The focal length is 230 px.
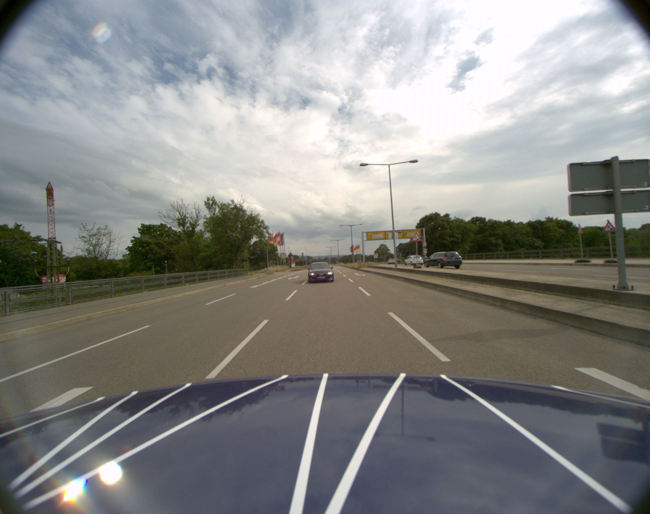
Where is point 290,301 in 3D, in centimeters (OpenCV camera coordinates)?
(-147, 172, 934)

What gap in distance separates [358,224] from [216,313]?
51.0 meters

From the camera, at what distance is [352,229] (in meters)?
56.6

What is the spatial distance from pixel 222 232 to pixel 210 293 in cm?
2177

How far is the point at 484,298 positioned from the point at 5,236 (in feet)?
226

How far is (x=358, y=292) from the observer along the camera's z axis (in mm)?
11259

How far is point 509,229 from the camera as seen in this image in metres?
64.9

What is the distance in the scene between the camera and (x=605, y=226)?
1546 centimetres

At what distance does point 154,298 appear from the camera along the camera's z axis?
12.3 metres

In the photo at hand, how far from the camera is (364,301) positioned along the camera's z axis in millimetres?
8840

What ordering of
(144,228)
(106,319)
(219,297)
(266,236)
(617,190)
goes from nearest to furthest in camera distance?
1. (617,190)
2. (106,319)
3. (219,297)
4. (266,236)
5. (144,228)

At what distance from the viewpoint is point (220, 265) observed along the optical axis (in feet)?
115

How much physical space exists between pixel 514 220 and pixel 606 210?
93.2 metres

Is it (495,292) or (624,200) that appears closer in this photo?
(624,200)

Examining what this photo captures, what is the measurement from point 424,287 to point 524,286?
4.53 meters

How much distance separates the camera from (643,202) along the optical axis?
5.21 metres

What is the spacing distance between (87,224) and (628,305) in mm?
69841

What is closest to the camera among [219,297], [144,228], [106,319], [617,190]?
[617,190]

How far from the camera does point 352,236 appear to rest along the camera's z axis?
2227 inches

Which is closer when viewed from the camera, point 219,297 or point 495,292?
point 495,292

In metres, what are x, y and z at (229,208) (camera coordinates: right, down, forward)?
(-11.96, -6.26, 28.18)

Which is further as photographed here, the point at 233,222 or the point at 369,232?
the point at 369,232

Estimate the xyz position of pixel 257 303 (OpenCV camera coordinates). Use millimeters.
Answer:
(-2873, 1827, 9568)
